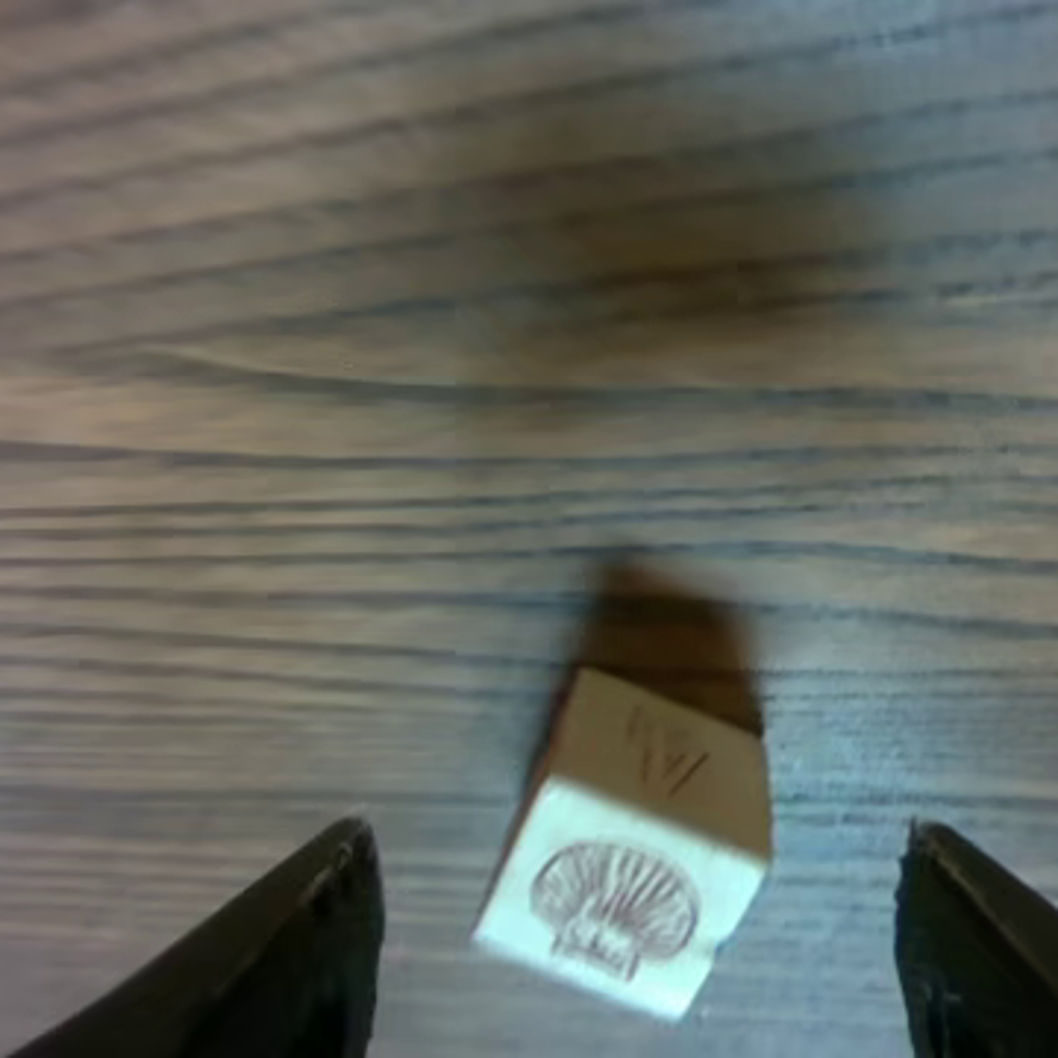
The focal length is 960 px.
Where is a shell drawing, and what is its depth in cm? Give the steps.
Location: (615, 894)
Endpoints: (536, 881), (689, 934)
Size in pixels = √((689 - 536)² + (934 - 881)²) = 162 px
True size ≈ 2.0 cm
Depth = focal length · true size / size in pixels = 960 · 2.0 / 162 = 11.9 cm
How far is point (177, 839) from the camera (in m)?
0.16
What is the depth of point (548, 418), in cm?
13.2
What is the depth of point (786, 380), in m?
0.13
